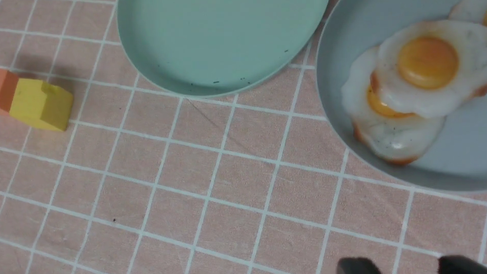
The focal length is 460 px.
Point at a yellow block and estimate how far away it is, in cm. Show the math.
Position in the image: (42, 101)
Edges: (35, 127), (48, 83)
Apparent span = sqrt((48 - 35)^2 + (127 - 83)^2) = 46 px
Physical span ≈ 4.0 cm
Distance = focal length * physical span / apparent span = 460 * 4.0 / 46 = 40.0 cm
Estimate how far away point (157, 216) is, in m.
0.38
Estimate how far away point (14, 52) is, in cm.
47.1
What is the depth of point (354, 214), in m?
0.33
